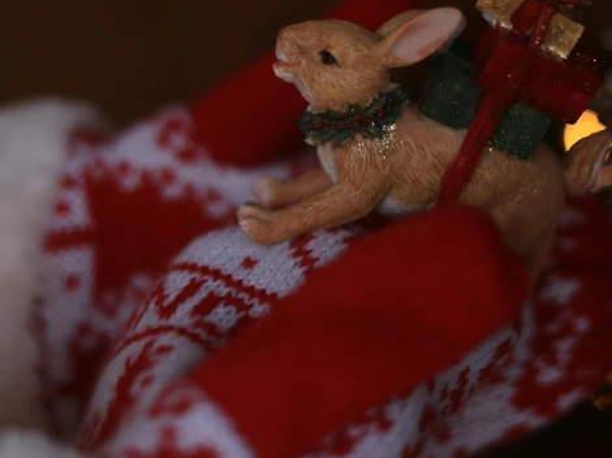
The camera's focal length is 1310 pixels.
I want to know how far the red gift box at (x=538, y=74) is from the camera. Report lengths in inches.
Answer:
approx. 14.1 inches
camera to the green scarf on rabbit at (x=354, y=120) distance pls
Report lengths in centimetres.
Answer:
approx. 36.5 centimetres
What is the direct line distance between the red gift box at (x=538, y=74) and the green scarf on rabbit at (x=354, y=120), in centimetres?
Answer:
approx. 5.2 centimetres
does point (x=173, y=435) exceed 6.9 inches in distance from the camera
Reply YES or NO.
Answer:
YES
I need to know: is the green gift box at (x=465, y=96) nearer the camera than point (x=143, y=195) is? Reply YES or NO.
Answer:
YES
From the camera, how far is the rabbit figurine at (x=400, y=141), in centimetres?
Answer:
approx. 36.6 centimetres
